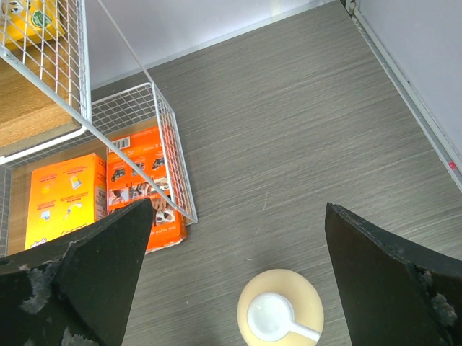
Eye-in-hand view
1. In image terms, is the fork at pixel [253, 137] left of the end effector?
No fork visible.
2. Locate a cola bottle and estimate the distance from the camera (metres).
Can't see any cola bottle.
